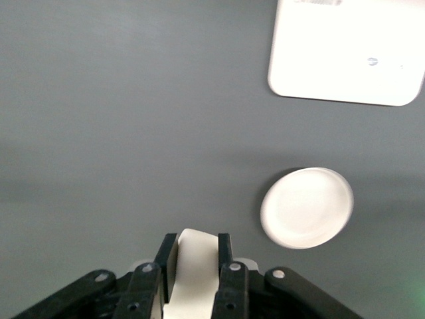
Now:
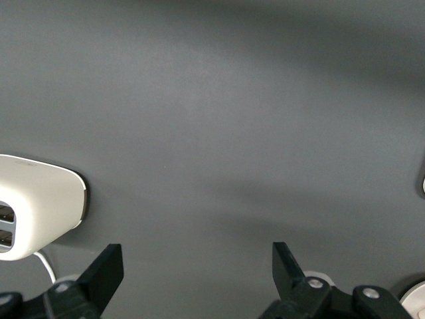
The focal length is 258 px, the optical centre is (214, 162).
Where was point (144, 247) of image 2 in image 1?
[8, 187]
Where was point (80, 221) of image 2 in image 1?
out of view
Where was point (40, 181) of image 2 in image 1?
out of view
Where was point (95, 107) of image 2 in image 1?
out of view
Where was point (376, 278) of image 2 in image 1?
[244, 181]
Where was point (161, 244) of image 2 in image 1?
[24, 182]
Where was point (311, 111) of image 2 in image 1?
[140, 13]
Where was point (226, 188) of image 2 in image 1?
[73, 111]
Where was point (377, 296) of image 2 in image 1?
on the gripper
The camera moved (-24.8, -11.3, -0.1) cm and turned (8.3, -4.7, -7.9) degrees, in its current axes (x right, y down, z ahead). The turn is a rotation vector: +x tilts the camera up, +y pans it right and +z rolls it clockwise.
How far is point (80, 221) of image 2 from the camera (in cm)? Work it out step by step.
In image 1: out of view, so can't triangulate
Depth by eye ≈ 55.9 cm
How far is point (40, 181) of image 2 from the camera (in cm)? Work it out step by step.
In image 1: out of view, so can't triangulate
Depth by eye ≈ 45.3 cm
